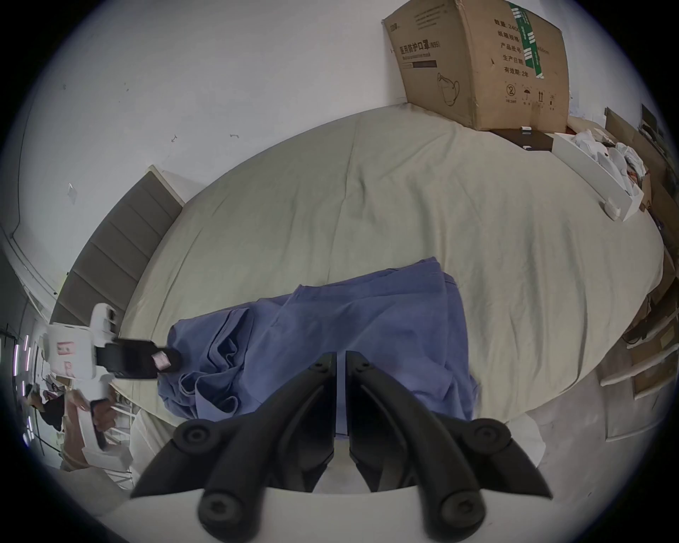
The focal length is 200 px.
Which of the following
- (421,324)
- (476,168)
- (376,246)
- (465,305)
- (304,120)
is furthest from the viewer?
(304,120)

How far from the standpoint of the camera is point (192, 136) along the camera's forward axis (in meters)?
0.762

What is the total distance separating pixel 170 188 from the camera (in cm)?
94.3

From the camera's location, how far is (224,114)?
719 millimetres

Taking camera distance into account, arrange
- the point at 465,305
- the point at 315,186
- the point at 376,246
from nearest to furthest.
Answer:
the point at 465,305, the point at 376,246, the point at 315,186

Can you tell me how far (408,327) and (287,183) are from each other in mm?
475

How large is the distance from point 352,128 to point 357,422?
0.822 metres

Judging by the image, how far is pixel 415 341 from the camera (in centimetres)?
15.2

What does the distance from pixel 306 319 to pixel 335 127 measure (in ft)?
2.755

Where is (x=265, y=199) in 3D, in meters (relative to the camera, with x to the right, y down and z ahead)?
(-0.191, -0.188, 0.478)

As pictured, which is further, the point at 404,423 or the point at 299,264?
the point at 299,264

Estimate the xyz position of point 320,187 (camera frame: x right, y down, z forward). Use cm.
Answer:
(-4.2, -18.5, 41.4)

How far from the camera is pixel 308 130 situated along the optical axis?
0.858 meters

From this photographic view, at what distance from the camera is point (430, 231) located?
0.249 m

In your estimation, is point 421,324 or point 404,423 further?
point 421,324

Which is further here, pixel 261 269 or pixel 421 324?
pixel 261 269

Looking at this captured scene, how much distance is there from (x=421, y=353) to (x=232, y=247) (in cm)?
41.1

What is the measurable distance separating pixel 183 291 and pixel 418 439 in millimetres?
524

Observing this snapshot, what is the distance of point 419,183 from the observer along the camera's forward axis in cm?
31.4

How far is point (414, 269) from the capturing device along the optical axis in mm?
203

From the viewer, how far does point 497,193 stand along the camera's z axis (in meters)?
0.248

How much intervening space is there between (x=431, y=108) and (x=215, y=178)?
47.76 inches

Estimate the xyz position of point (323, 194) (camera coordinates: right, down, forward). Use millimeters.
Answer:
(-33, -158, 390)
